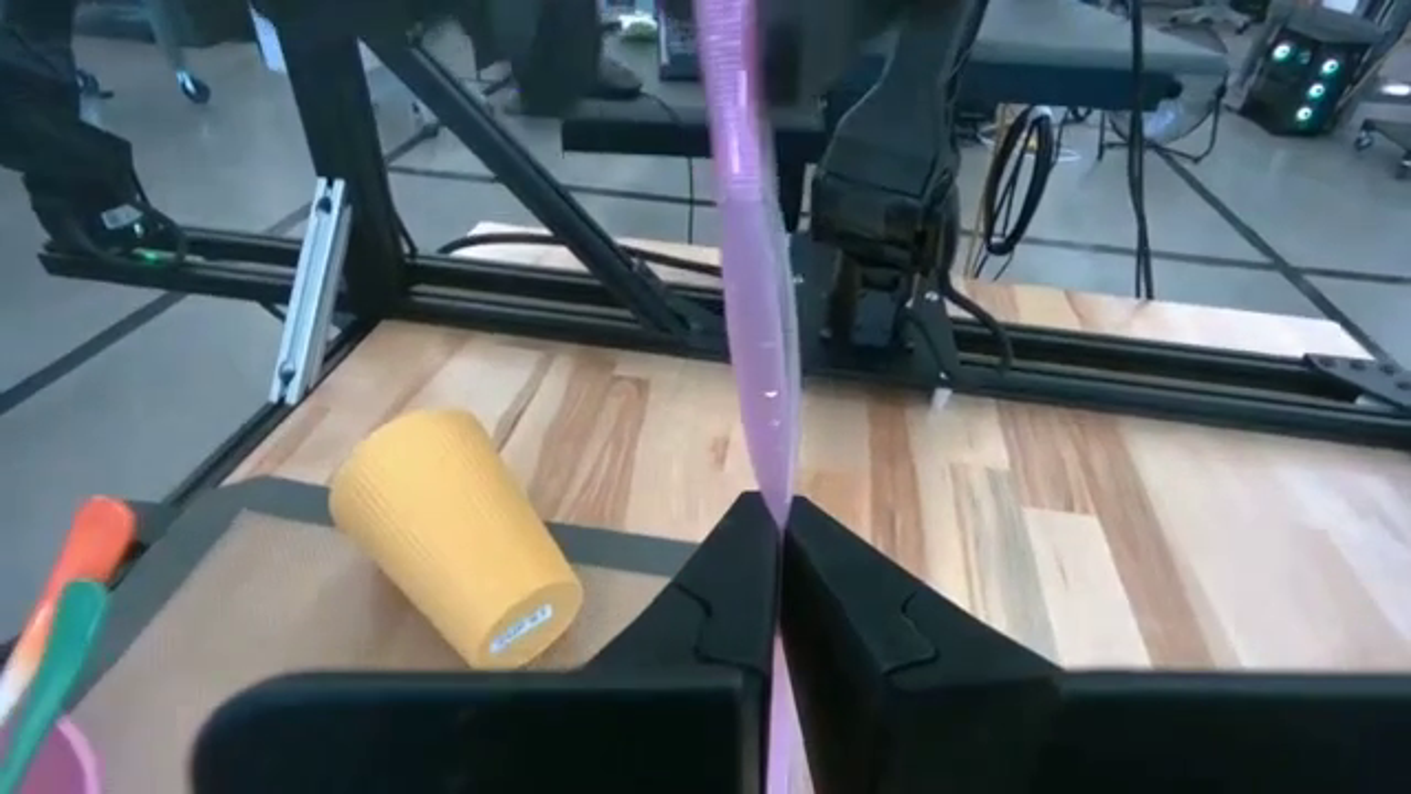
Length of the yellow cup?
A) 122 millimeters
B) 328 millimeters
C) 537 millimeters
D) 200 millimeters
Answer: A
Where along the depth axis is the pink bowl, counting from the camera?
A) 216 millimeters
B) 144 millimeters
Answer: A
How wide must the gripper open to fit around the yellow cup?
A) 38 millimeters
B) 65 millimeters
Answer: B
